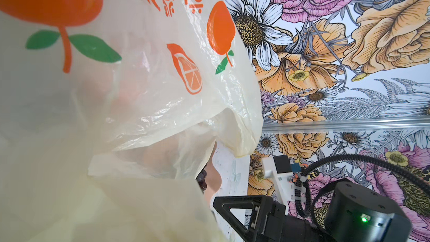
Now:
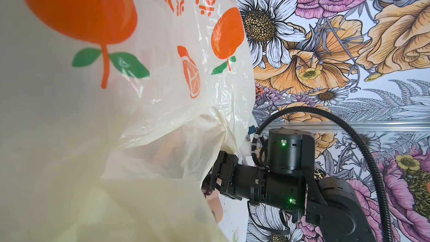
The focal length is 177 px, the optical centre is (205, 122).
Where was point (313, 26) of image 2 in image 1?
[299, 29]
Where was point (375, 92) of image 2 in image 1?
[362, 92]
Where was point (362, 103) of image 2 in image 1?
[350, 102]
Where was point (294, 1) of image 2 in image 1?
[280, 6]
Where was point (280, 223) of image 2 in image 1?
hidden
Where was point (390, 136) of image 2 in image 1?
[379, 133]
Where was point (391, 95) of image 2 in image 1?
[378, 94]
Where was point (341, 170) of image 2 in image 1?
[333, 168]
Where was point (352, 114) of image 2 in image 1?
[342, 113]
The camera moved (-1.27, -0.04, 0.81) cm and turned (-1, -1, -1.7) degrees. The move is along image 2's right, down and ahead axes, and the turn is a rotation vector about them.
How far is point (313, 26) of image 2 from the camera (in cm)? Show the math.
Same point in image 1: (299, 29)
Lens distortion: small, but non-square pixels can throw off triangulation
Depth ~ 47.7 cm
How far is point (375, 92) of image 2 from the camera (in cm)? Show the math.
Same point in image 1: (362, 92)
Lens distortion: small
Corrected for the turn = (362, 92) rotated by (1, 1, 1.7) degrees = (369, 93)
Parallax in x = 369 - 375 = -6 px, too small to triangulate
Depth ~ 62.3 cm
